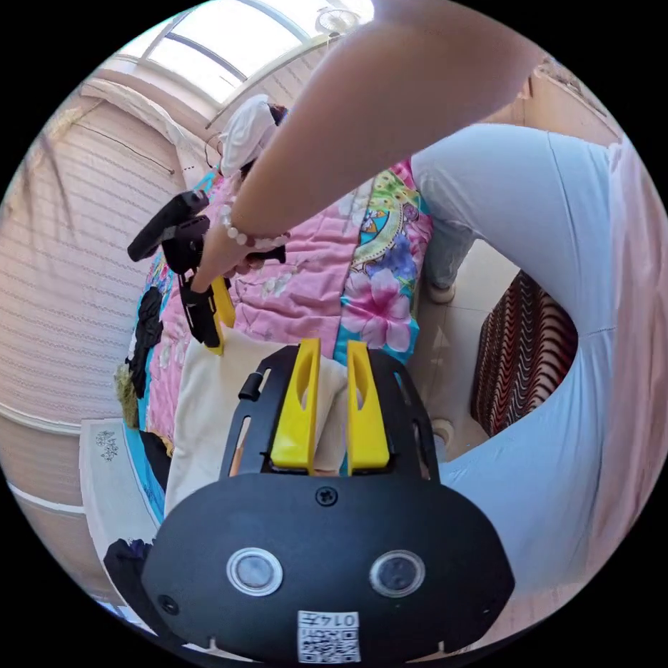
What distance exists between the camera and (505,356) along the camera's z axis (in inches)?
13.72

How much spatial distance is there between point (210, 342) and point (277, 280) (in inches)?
6.50

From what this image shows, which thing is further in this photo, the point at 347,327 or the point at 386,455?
the point at 347,327

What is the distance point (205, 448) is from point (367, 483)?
416 mm

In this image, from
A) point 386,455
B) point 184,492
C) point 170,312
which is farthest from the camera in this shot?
point 170,312

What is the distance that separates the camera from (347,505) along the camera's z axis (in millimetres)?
43

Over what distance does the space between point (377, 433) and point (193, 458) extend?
0.461 m

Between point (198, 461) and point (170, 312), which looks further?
point (170, 312)

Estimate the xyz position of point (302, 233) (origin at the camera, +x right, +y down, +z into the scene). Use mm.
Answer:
(-59, -191, 356)

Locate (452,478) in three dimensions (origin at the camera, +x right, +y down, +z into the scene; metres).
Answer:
(0.143, 0.172, 0.178)

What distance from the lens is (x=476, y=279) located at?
76.1cm

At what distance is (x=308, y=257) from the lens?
13.21 inches

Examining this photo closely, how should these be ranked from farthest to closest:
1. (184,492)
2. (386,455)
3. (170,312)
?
(170,312) → (184,492) → (386,455)

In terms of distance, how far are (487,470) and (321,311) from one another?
30.3 cm

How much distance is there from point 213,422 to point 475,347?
0.912 m

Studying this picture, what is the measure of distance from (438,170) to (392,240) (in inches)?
6.80

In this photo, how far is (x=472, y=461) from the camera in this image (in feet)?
0.586

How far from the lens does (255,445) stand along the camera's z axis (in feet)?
0.205

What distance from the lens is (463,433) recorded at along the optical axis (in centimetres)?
65.4

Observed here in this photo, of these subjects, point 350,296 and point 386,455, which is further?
point 350,296

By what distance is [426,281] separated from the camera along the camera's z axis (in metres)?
0.815

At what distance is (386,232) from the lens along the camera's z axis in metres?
0.321

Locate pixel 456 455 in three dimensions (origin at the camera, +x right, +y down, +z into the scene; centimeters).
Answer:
(49.9, 49.0, 63.7)
